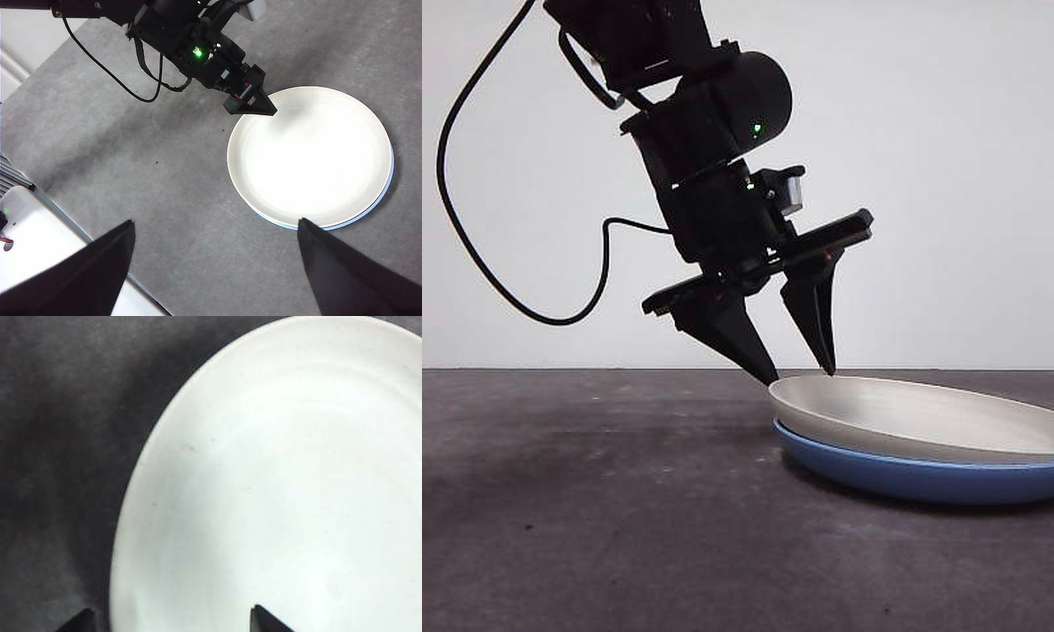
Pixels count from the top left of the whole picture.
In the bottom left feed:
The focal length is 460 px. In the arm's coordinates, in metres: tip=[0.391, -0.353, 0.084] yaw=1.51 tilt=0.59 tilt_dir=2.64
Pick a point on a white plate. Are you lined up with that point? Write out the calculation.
White plate: pixel (319, 529)
Going straight down, the gripper lands at: (147, 613)
Offset right in the picture: about 0.076 m
Offset up in the picture: about 0.033 m
Picture right, in the arm's axes = (cos(yaw), sin(yaw)) = (cos(1.51), sin(1.51)) = (0.061, 0.998)
Picture up, in the arm's axes = (-sin(yaw), cos(yaw)) = (-0.998, 0.061)
Move = offset right * picture right + offset up * picture up = 0.076 * (0.061, 0.998) + 0.033 * (-0.998, 0.061) = (-0.028, 0.078) m
Target = tip + move = (0.391, -0.353) + (-0.028, 0.078) = (0.363, -0.275) m
Length of the move = sqrt((-0.028)^2 + 0.078^2) = 0.083 m
Lined up (within 0.02 m)? 0.083 >= 0.02, so no
